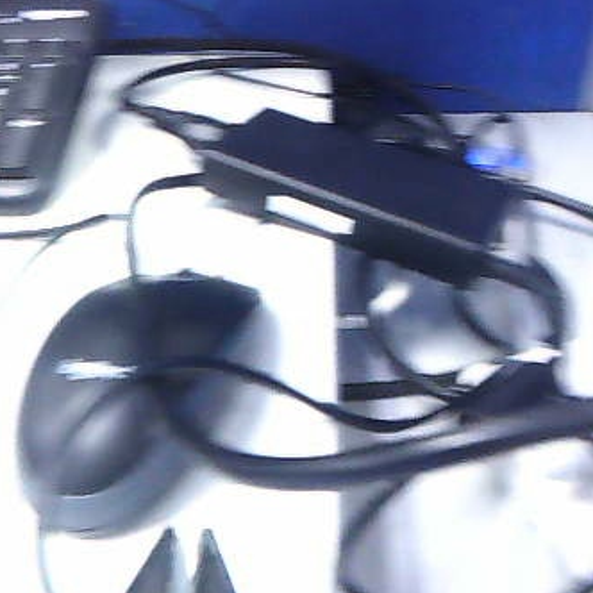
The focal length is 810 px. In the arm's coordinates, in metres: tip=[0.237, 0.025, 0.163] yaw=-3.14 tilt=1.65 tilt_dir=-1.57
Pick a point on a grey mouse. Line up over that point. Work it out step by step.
Grey mouse: pixel (99, 456)
Going straight down, the gripper lands: below the image
Gap right in the image ≈ -0.038 m
Gap up in the image ≈ 0.088 m
Image right, in the arm's axes = (cos(yaw), sin(yaw)) = (cos(-3.14), sin(-3.14)) = (-1.000, -0.002)
Image up, in the arm's axes = (-sin(yaw), cos(yaw)) = (0.002, -1.000)
Move = gap right × image right + gap up × image up = -0.038 × (-1.000, -0.002) + 0.088 × (0.002, -1.000) = (0.038, -0.088) m
New position = tip + move = (0.237, 0.025) + (0.038, -0.088) = (0.275, -0.063) m
Distance to move = √(0.038² + (-0.088)²) = 0.096 m
Already lined up (within 0.02 m)? 0.096 ≥ 0.02, so no
